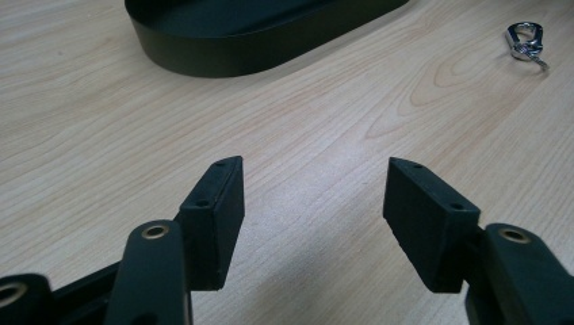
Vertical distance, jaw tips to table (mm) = 36
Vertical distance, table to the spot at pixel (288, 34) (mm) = 21
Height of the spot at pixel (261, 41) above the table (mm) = 23
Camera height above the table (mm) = 131
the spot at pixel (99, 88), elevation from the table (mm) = 0
